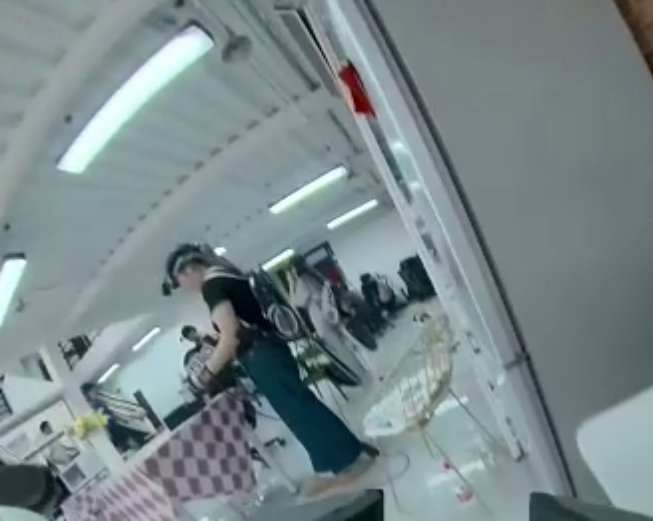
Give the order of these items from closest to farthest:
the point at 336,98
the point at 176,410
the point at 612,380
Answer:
the point at 612,380 < the point at 176,410 < the point at 336,98

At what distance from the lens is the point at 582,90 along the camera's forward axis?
0.409 metres

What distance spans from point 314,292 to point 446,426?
1934mm

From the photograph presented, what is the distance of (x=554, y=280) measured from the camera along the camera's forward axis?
41.9 centimetres

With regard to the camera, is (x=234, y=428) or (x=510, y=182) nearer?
(x=510, y=182)

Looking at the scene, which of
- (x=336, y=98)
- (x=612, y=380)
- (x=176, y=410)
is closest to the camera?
(x=612, y=380)

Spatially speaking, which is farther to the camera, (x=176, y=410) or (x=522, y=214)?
(x=176, y=410)

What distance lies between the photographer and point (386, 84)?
507 millimetres

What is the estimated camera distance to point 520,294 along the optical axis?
0.437 meters

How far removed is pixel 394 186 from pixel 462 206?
0.582 m

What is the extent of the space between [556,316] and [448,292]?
558mm

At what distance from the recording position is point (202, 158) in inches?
138.97

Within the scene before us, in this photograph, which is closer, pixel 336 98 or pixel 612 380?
pixel 612 380

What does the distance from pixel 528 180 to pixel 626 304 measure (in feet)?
1.009

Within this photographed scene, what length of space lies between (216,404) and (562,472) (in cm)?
174.7

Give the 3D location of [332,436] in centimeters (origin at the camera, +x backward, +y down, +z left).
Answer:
(-155.0, 96.5, 2.5)

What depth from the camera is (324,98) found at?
321.7cm

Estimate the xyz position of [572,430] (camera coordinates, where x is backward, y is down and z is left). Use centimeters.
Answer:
(-39.1, 32.6, -47.2)

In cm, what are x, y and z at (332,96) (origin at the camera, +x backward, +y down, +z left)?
(-310.3, -162.3, 2.6)

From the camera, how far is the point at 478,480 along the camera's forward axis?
896mm

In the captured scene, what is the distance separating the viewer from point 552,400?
409 millimetres

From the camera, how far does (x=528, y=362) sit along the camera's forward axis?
1.420 ft

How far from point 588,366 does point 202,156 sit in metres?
3.820
